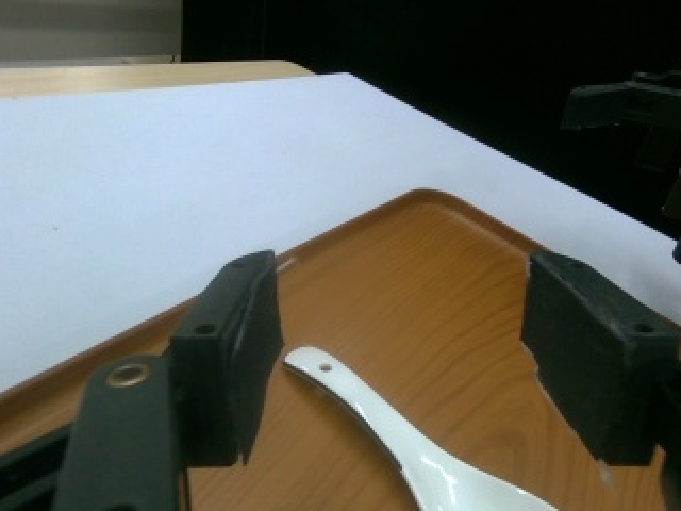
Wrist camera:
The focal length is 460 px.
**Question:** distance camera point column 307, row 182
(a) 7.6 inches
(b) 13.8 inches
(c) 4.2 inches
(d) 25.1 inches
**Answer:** (b) 13.8 inches

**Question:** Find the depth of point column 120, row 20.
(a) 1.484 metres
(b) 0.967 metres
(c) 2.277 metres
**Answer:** (a) 1.484 metres

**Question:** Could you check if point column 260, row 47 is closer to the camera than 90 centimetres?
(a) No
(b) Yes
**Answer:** (a) No

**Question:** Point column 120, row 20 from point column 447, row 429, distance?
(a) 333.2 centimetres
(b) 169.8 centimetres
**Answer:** (b) 169.8 centimetres

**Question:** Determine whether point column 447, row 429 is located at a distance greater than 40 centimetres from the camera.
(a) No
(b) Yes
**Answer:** (a) No

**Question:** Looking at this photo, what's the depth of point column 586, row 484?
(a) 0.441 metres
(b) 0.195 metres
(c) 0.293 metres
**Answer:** (b) 0.195 metres

